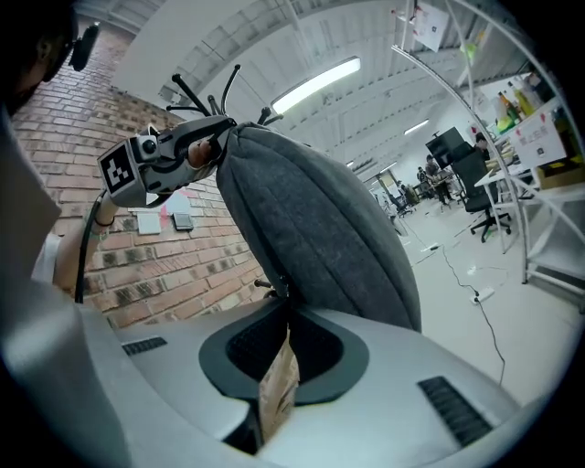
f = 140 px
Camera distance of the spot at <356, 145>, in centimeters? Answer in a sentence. The camera sees the spot at <356, 145> at a depth of 353.3 cm.
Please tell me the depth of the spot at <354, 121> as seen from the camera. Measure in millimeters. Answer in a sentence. The distance between the lens and the spot at <354, 121> is 2486 mm.
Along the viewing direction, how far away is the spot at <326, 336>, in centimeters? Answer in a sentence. The estimated depth of the spot at <326, 336> from the camera is 6.0 cm.
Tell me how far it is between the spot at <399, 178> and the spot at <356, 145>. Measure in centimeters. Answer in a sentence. distance from the spot at <399, 178> to the spot at <356, 145> is roughly 274.9 cm
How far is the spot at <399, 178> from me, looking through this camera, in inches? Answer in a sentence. The estimated depth of the spot at <399, 178> from the camera is 181.1 in.
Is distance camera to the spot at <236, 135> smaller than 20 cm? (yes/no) yes
